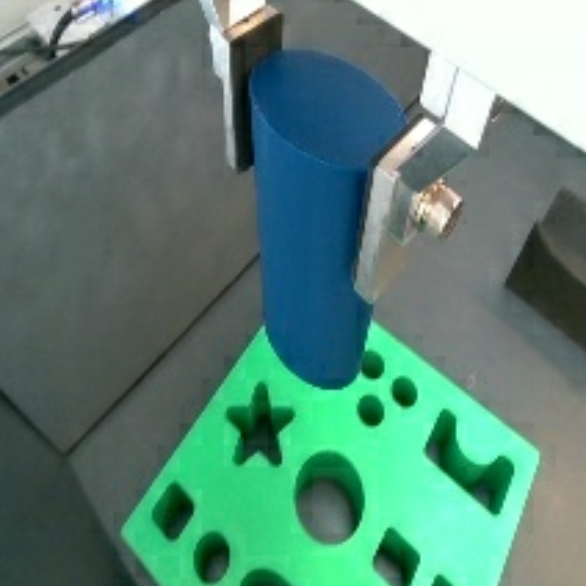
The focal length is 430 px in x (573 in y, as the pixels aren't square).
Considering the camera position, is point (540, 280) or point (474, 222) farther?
point (474, 222)

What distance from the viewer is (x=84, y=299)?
38.9 cm

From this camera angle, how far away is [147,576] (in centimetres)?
34.5

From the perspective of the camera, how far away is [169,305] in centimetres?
43.2

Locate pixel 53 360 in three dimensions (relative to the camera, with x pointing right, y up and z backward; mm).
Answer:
(-213, -45, -378)

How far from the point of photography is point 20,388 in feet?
1.196

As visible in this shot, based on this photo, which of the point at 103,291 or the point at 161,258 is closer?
the point at 103,291

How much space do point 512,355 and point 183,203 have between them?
0.348 meters

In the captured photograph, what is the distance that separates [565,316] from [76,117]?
48.5 cm

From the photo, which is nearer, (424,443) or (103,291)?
(424,443)

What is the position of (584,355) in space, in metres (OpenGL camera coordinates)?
(0.288, -0.046, -0.432)

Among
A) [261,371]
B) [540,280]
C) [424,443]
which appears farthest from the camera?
[540,280]

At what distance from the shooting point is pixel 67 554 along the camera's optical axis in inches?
11.88

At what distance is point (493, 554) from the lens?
0.307 metres

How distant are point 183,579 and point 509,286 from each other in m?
0.382

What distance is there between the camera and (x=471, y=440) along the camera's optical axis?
1.126 feet

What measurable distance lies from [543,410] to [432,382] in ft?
0.415

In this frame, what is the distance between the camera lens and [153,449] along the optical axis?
39.2 centimetres

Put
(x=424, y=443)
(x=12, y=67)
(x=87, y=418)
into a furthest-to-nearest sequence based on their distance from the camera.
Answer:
(x=12, y=67)
(x=87, y=418)
(x=424, y=443)

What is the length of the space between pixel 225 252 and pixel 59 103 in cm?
18.5

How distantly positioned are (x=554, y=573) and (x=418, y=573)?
13.0 centimetres

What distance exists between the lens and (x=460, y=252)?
49.0 centimetres

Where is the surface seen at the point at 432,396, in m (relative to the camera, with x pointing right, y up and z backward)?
(0.115, -0.064, -0.360)
